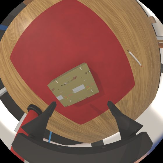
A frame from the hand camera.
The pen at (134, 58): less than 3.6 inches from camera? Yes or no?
no

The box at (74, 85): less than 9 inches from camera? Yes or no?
yes

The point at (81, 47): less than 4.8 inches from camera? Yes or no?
no

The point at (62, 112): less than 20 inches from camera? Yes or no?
yes

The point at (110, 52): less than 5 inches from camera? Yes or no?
no

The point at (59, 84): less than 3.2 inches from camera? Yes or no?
no

